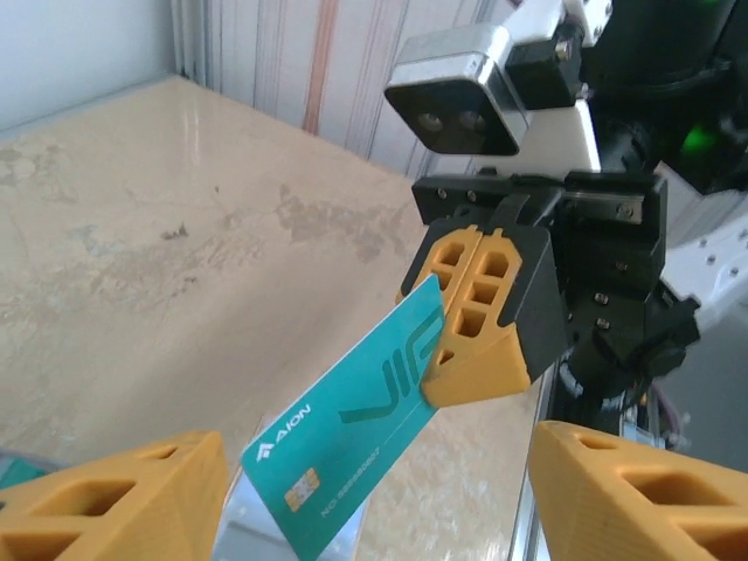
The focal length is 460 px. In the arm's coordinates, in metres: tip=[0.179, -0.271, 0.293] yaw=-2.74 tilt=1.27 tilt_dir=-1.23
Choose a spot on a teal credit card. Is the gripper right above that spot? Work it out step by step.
Teal credit card: pixel (316, 464)
Where the gripper would land: (335, 524)
Offset right in the image ~ -0.008 m
Offset up in the image ~ 0.010 m
Image right, in the arm's axes = (cos(yaw), sin(yaw)) = (cos(-2.74), sin(-2.74)) = (-0.920, -0.391)
Image up, in the arm's axes = (-sin(yaw), cos(yaw)) = (0.391, -0.920)
Move = offset right * image right + offset up * image up = -0.008 * (-0.920, -0.391) + 0.010 * (0.391, -0.920) = (0.011, -0.006) m
Goal = tip + move = (0.179, -0.271) + (0.011, -0.006) = (0.190, -0.277) m
Distance to move = sqrt(0.011**2 + (-0.006)**2) = 0.013 m
Lined up (within 0.02 m)? 0.013 < 0.02, so yes
